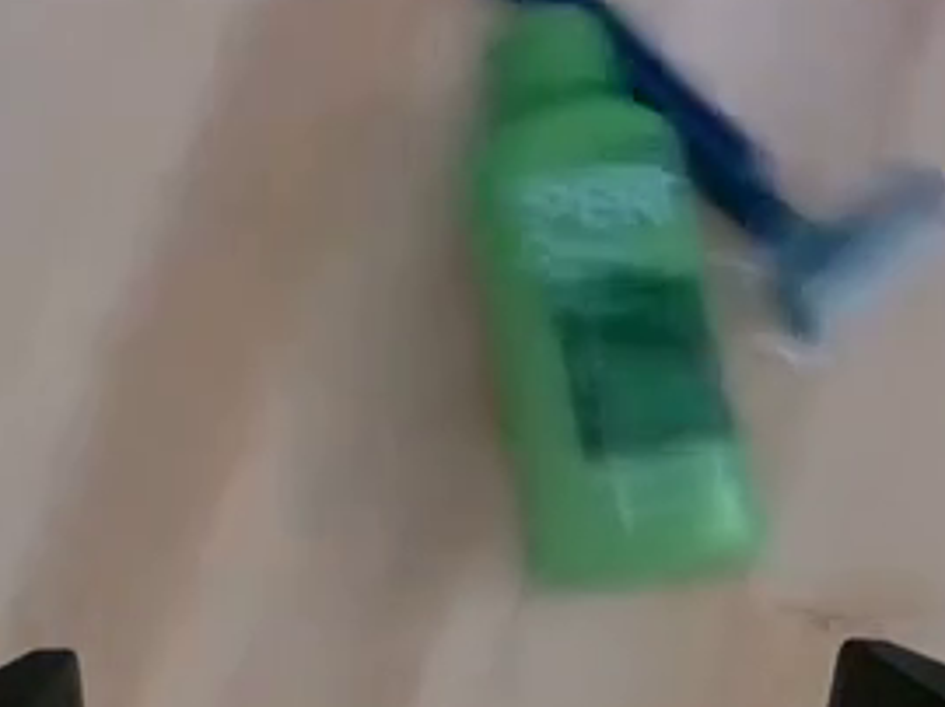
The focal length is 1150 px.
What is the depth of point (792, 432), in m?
0.20
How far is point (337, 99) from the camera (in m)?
0.21
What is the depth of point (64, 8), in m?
0.22
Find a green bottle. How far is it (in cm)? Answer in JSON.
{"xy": [642, 509], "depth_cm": 17.1}
